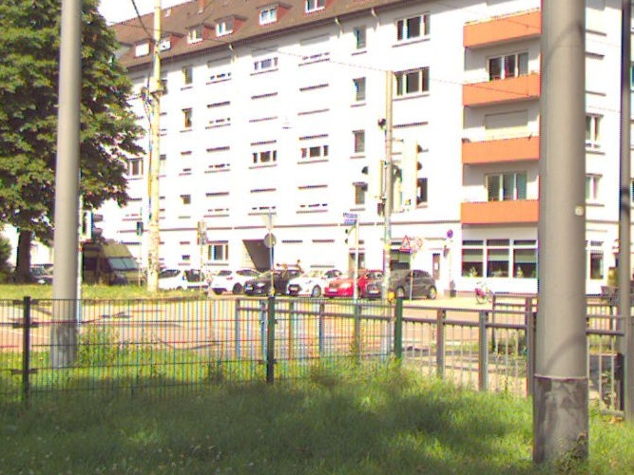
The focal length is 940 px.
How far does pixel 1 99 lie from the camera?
38.8m

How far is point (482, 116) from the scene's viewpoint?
159 ft

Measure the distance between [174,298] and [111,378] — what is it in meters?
23.1

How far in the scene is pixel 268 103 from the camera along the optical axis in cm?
5865

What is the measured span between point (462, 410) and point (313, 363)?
250 centimetres

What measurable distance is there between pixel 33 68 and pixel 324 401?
33703 mm

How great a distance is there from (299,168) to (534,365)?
5031cm

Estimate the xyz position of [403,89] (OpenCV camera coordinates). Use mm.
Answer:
(4556, -7733, 51826)

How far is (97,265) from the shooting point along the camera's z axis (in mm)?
48405

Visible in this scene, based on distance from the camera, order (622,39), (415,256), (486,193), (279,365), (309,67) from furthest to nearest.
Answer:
1. (309,67)
2. (415,256)
3. (486,193)
4. (279,365)
5. (622,39)

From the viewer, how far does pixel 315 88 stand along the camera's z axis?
56.1 meters

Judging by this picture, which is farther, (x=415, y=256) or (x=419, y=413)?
(x=415, y=256)

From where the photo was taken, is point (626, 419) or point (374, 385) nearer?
point (626, 419)

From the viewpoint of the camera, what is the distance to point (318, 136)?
55711 mm

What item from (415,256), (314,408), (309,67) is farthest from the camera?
(309,67)

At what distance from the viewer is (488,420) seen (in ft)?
25.6

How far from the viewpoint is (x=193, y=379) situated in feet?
32.3

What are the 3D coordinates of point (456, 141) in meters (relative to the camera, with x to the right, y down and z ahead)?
(6.92, -4.68, 48.42)

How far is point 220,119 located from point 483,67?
1926 cm

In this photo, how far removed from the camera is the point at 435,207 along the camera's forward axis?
50.1 metres

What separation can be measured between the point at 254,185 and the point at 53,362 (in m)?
48.3

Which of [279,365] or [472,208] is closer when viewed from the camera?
[279,365]

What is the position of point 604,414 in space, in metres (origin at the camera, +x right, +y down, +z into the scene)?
(2.51, 1.51, 8.57)
